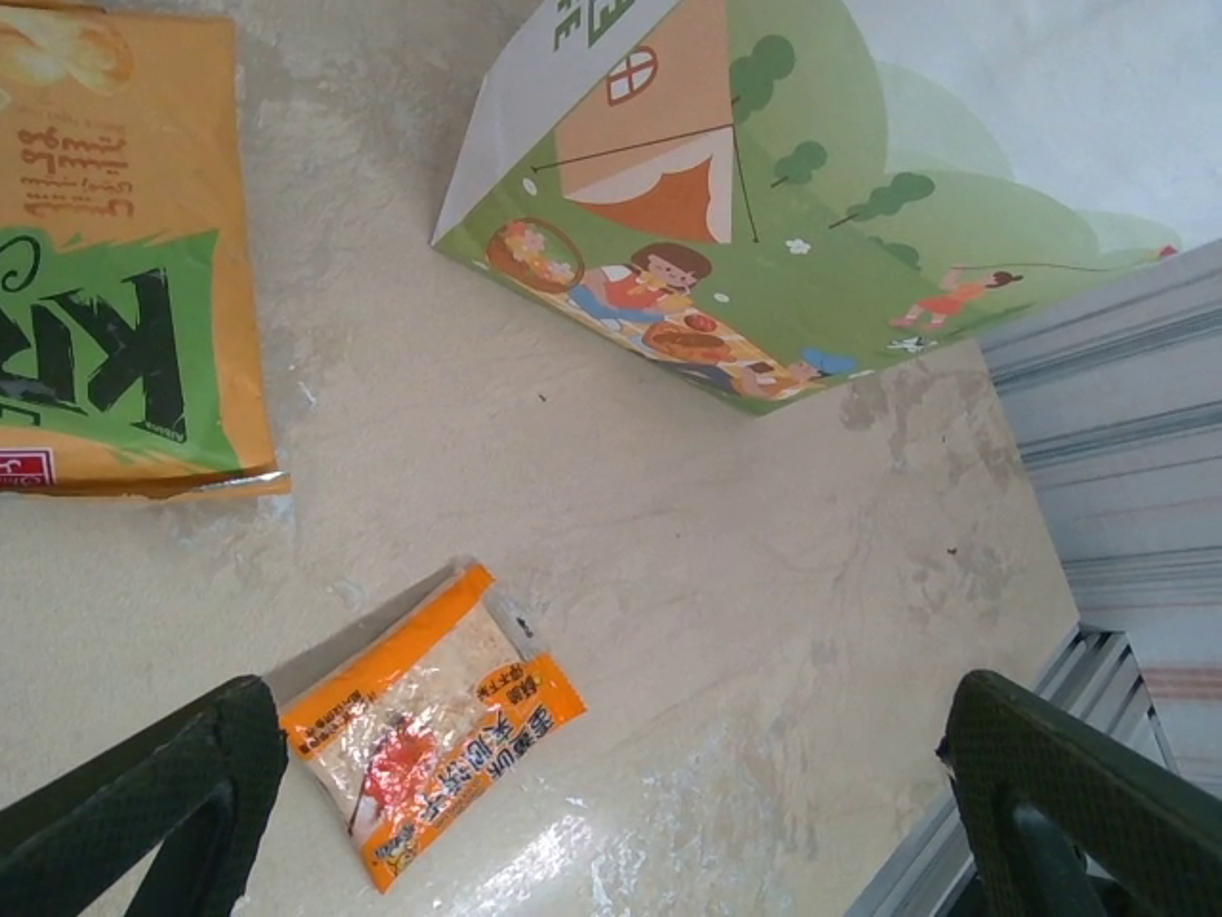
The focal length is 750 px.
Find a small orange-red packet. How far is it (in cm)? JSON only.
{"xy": [430, 726], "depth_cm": 27.2}
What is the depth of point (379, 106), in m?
0.334
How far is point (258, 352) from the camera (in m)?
0.255
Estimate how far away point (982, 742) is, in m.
0.087
